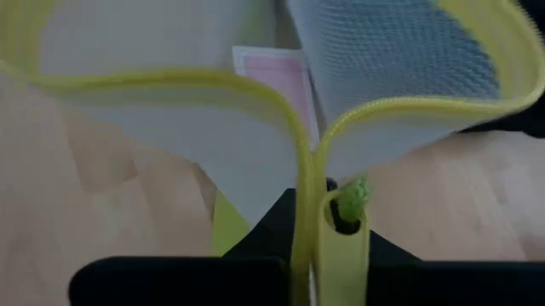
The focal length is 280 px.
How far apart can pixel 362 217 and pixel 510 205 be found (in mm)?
287

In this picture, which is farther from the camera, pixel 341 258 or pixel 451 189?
pixel 451 189

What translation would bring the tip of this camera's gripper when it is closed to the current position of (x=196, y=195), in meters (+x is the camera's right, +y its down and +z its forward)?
(-0.075, 0.016, 0.122)

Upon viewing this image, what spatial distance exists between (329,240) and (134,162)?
0.677 feet

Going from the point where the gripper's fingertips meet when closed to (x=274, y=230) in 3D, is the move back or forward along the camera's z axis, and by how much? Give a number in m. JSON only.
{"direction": "back", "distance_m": 0.039}

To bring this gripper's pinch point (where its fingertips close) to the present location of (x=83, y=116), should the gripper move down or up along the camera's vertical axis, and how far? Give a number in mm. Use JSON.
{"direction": "up", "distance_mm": 50}

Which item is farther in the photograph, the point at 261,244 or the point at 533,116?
the point at 533,116

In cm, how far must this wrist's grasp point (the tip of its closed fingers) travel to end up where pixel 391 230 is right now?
17.5

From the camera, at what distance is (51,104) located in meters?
0.230

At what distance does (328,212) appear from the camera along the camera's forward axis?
0.079 m

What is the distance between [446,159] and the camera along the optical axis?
270mm

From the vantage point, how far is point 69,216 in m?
0.215

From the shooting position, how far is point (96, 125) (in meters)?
0.232

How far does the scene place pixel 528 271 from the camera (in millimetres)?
34

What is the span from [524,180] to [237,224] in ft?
0.950

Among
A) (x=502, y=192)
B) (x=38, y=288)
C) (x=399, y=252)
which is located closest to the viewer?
(x=399, y=252)

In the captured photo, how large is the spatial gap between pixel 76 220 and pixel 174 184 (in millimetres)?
79

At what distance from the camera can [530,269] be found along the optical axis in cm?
3.4

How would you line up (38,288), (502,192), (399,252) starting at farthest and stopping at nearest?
(502,192) → (38,288) → (399,252)

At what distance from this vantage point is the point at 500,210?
265mm

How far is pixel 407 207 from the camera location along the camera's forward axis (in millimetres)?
254

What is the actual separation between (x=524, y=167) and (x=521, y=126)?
63 mm

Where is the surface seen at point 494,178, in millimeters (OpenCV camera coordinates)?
(220, 24, 272)

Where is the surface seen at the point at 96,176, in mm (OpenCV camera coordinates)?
(-143, 18, 223)

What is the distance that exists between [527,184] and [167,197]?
1.136ft

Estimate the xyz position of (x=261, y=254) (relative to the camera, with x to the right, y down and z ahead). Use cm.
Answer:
(-0.3, 2.1, 5.9)
